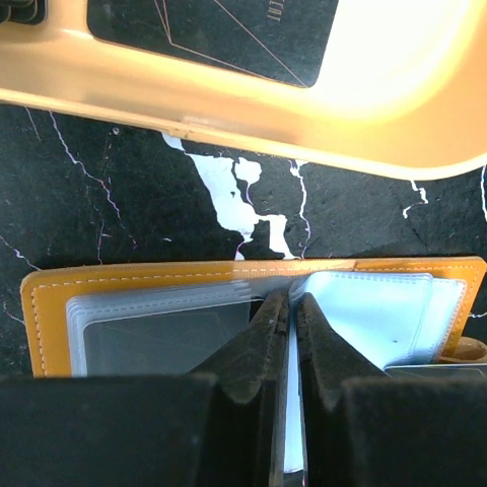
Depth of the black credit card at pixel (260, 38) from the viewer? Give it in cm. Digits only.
10
